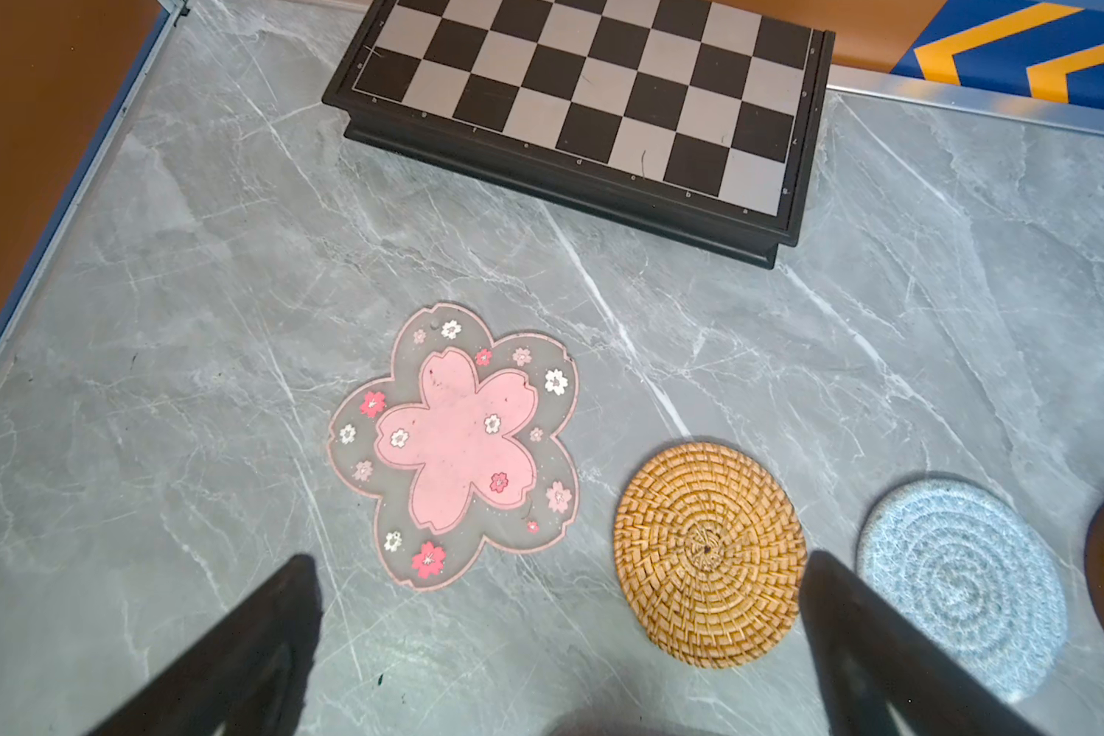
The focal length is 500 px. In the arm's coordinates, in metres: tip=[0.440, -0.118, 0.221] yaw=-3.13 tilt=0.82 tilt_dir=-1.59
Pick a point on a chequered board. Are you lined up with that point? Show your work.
Chequered board: at (582, 79)
Spot straight below the gripper: (554, 522)
Gap right in the picture ≈ 0.019 m
Gap up in the picture ≈ 0.259 m
Picture right, in the arm's axes = (cos(yaw), sin(yaw)) = (cos(-3.13), sin(-3.13)) = (-1.000, -0.012)
Picture up, in the arm's axes = (-sin(yaw), cos(yaw)) = (0.012, -1.000)
Move = gap right * picture right + gap up * picture up = 0.019 * (-1.000, -0.012) + 0.259 * (0.012, -1.000) = (-0.016, -0.259) m
New position = tip + move = (0.440, -0.118) + (-0.016, -0.259) = (0.424, -0.377) m
Length of the move = sqrt((-0.016)^2 + (-0.259)^2) = 0.259 m
Lined up (within 0.02 m)? 0.259 >= 0.02, so no
